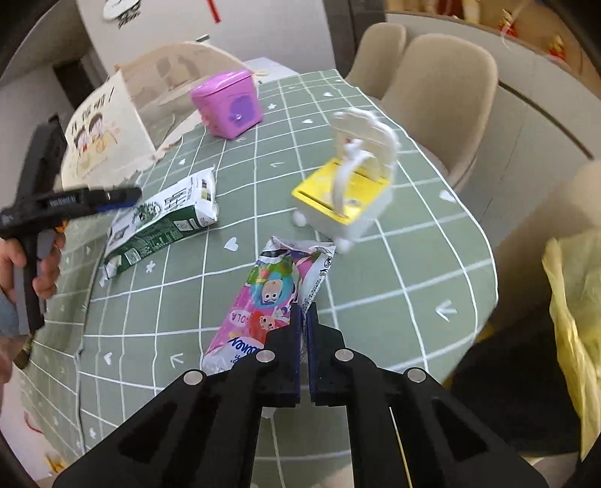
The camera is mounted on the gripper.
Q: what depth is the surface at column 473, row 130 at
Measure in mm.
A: 452 millimeters
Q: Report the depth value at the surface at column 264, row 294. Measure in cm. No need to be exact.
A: 13 centimeters
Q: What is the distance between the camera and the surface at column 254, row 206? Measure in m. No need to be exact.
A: 0.21 meters
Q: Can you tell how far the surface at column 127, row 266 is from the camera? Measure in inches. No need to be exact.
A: 8 inches
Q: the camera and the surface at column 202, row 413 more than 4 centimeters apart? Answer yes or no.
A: yes
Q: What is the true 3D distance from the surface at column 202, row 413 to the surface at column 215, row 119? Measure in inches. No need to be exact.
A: 13 inches
